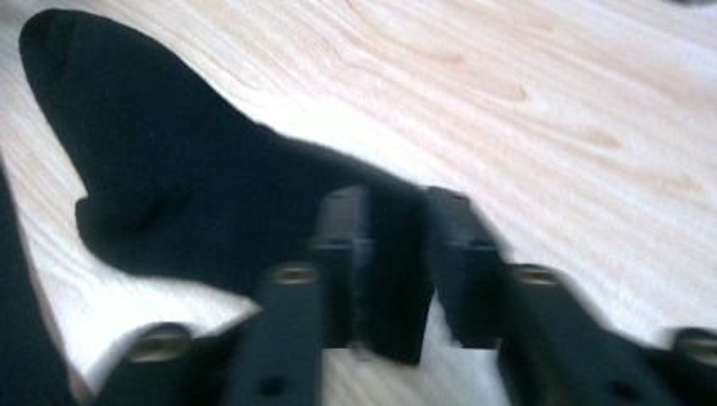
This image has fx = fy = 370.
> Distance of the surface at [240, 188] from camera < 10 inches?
yes
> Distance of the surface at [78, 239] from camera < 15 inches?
yes
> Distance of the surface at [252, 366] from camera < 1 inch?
no
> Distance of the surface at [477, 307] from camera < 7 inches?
yes
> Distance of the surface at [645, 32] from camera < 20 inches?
yes
